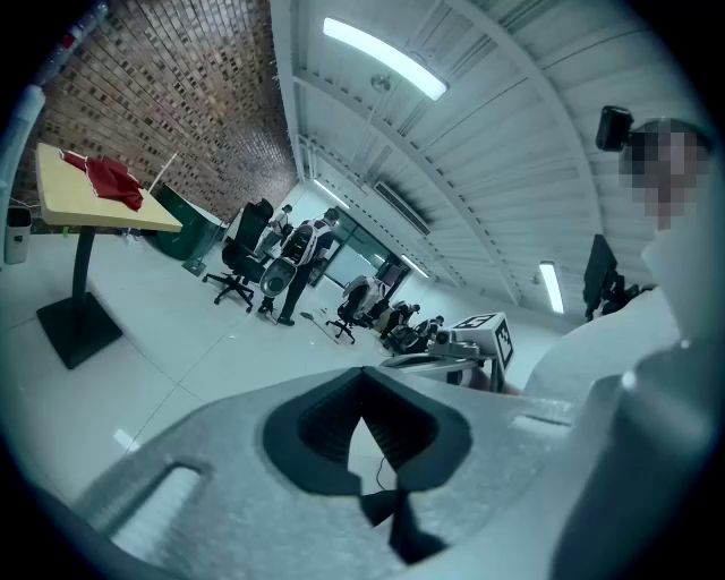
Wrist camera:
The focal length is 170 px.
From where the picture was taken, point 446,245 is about 371.0cm away.
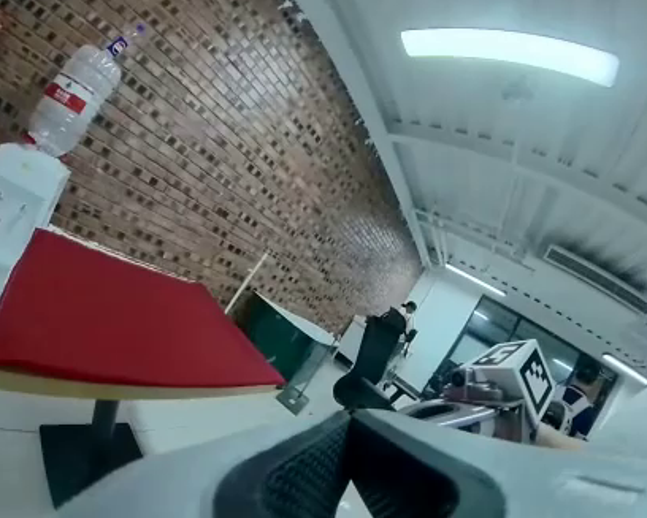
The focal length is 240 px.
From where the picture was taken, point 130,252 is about 128.5cm away.
